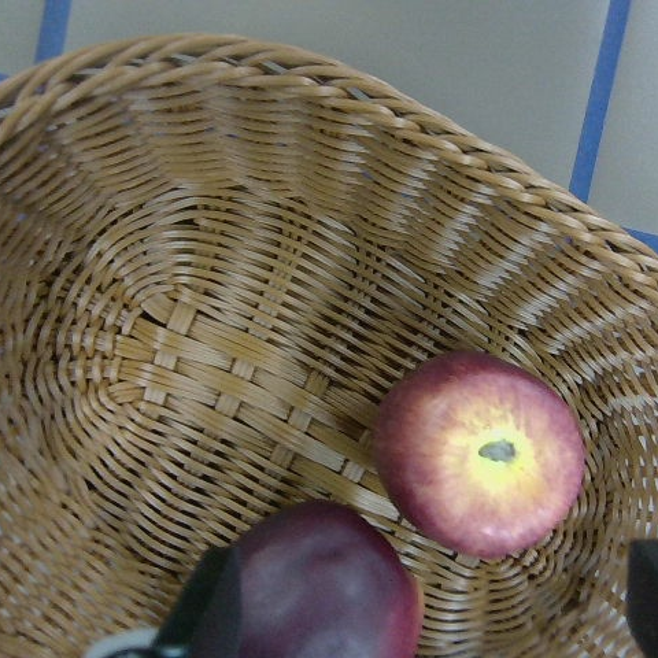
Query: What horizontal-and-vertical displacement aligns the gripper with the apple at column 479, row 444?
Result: 2.1 cm right and 1.1 cm up
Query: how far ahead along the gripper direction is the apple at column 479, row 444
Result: About 6.1 cm
